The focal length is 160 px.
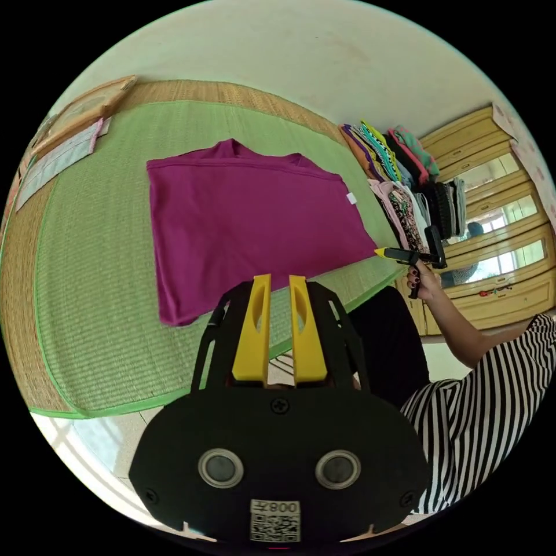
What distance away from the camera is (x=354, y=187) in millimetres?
510

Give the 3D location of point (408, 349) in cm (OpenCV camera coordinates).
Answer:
(34.3, 17.8, 33.8)

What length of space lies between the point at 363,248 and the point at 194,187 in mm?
418

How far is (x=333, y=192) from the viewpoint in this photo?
40.2 cm

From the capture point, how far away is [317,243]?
12.91 inches

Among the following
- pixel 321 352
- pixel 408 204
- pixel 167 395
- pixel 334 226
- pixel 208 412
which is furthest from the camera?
pixel 408 204

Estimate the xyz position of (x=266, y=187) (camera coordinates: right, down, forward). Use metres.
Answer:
(-0.029, -0.191, 0.295)

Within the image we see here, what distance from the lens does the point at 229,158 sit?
0.853 feet

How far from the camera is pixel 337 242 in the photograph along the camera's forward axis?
36.1cm

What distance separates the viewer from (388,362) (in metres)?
0.334

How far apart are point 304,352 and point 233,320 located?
4.1 centimetres

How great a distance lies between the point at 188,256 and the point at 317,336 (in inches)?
7.77

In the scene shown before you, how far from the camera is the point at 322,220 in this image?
35.2 cm

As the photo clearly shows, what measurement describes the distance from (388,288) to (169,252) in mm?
556

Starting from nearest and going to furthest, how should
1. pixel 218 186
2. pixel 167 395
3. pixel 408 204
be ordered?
1. pixel 167 395
2. pixel 218 186
3. pixel 408 204

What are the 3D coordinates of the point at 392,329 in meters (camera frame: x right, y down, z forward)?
(0.301, 0.125, 0.371)

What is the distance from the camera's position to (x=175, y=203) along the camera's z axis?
197 mm

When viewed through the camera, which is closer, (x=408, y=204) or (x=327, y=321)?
(x=327, y=321)

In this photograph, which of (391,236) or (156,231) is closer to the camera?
(156,231)

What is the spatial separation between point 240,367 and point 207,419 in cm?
2.7

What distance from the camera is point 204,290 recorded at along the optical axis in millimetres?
203

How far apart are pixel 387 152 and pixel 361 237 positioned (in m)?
0.568

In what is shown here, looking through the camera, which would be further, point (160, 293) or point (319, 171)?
point (319, 171)
